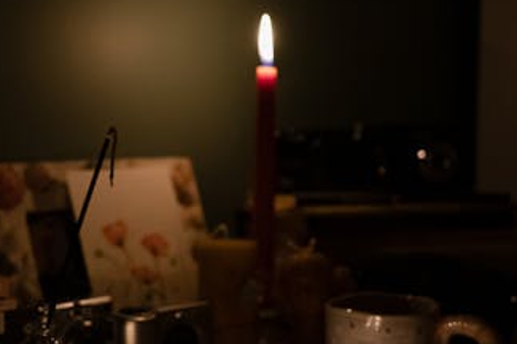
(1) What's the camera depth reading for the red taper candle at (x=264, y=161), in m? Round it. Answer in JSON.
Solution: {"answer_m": 1.12}
